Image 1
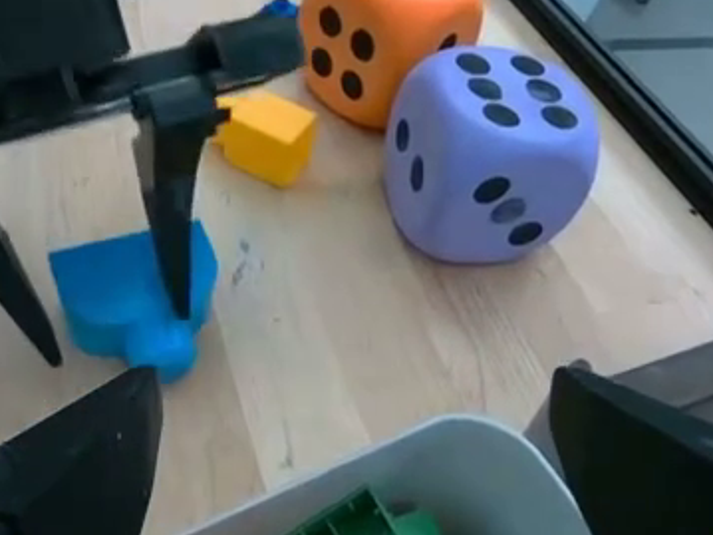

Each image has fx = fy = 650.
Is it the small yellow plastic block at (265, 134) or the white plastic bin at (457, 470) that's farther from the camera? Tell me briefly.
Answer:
The small yellow plastic block is more distant.
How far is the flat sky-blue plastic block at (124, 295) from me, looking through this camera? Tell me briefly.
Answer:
Looks like 0.239 meters.
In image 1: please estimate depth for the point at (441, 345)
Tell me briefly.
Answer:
Maybe 0.295 meters.
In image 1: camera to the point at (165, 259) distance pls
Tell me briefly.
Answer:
Depth: 0.229 meters.
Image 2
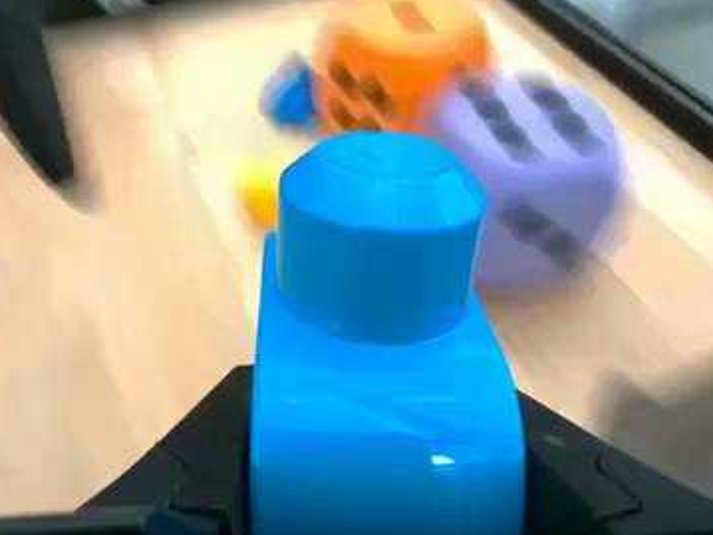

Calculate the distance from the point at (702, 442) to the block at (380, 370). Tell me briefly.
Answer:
Roughly 0.250 meters.
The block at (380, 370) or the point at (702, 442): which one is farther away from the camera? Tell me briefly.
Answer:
I think the point at (702, 442).
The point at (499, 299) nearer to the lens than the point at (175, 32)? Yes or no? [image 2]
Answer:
Yes
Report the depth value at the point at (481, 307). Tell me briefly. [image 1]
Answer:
Depth: 0.316 meters.
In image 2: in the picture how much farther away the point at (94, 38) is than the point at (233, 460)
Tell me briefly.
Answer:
The point at (94, 38) is 0.430 meters farther back.
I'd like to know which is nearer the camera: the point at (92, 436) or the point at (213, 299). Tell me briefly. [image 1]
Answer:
The closer one is the point at (92, 436).
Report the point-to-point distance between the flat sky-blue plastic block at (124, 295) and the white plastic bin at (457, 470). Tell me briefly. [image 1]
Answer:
Approximately 0.137 meters.
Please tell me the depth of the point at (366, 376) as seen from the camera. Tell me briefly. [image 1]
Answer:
It's roughly 0.275 meters from the lens.
